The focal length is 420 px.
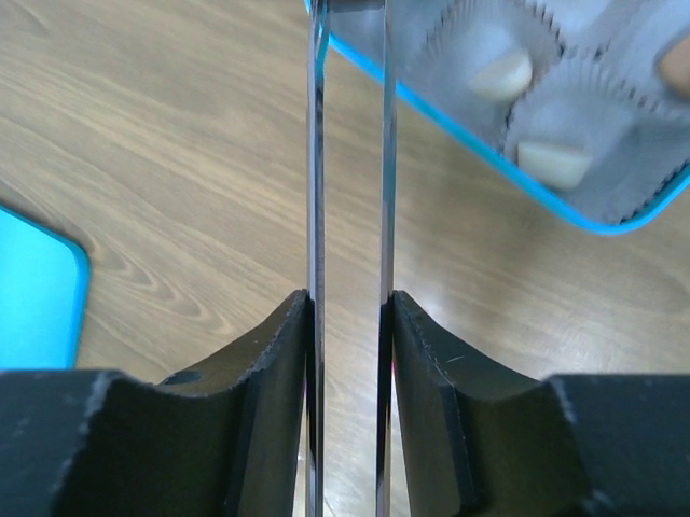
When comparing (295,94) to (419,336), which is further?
(295,94)

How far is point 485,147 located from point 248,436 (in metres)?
0.197

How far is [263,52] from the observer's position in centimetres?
27.4

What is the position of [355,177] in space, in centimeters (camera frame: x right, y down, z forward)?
(0.3, -5.5, 26.3)

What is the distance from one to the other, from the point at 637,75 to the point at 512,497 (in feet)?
0.703

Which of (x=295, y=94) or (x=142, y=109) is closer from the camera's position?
(x=295, y=94)

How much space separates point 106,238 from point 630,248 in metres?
0.364

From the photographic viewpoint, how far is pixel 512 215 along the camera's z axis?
235 mm

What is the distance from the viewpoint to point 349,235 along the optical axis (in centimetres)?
26.8

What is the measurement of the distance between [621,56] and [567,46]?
0.079ft

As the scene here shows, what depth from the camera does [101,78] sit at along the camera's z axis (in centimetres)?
32.1

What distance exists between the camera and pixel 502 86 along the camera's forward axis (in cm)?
20.6

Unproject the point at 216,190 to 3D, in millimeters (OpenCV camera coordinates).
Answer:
(-95, -53, 298)

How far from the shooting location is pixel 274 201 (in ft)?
0.930

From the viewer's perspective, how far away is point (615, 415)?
35mm

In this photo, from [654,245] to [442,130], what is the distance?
12.7 centimetres

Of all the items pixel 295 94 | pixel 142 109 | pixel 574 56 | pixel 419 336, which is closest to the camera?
pixel 419 336

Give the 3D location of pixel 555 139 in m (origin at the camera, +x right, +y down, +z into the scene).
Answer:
(0.100, -0.061, 0.203)

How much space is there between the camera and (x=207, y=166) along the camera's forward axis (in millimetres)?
298

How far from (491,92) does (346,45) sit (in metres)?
0.092

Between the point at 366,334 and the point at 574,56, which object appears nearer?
the point at 574,56

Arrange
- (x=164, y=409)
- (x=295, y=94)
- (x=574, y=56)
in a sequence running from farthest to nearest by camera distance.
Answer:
(x=295, y=94) → (x=574, y=56) → (x=164, y=409)

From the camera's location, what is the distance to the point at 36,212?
1.187 ft
